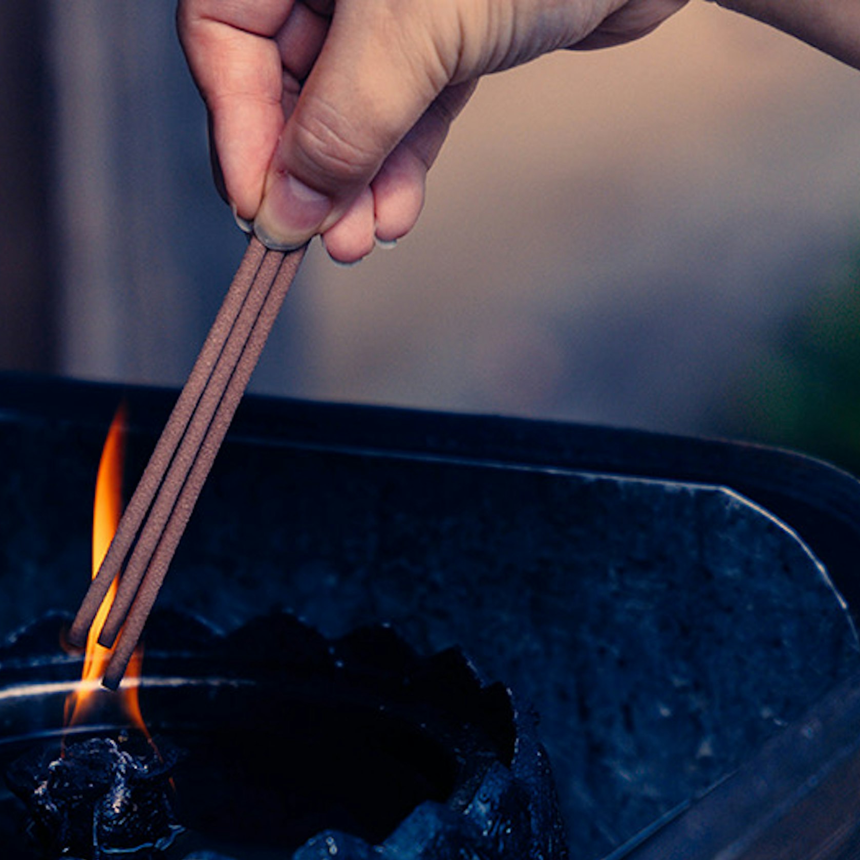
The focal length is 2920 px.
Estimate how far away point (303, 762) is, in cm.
72.8
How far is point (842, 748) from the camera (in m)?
0.571
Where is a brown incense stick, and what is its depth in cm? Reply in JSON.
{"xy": [195, 480], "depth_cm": 70.2}
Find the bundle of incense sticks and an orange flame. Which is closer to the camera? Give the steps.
Bundle of incense sticks: at (185, 458), depth: about 69.8 cm
Orange flame: at (94, 564), depth: about 80.0 cm
Comparison: 69.8 < 80.0
Answer: bundle of incense sticks
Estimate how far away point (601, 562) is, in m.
0.771
